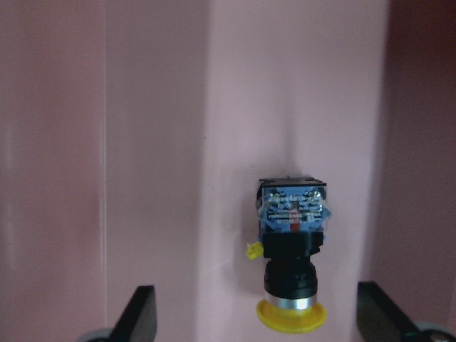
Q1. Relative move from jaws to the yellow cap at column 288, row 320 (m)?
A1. Right by 0.019 m; down by 0.022 m; forward by 0.011 m.

